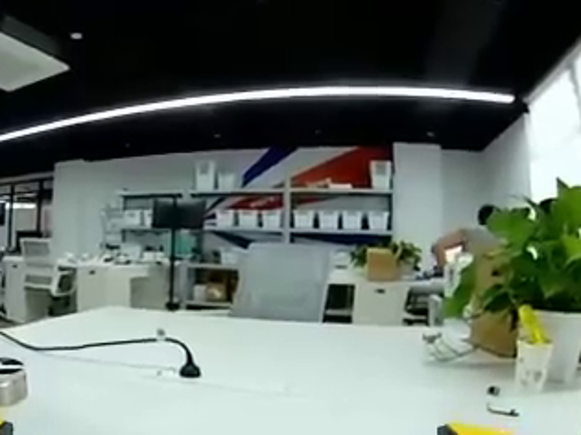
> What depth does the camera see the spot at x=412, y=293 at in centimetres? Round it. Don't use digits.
Two hundred ninety-eight centimetres.
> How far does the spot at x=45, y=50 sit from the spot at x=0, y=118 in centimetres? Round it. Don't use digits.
Two hundred eleven centimetres.
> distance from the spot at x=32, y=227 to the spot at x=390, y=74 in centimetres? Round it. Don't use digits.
Five hundred seventeen centimetres.
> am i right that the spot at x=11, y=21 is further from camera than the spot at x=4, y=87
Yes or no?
No.
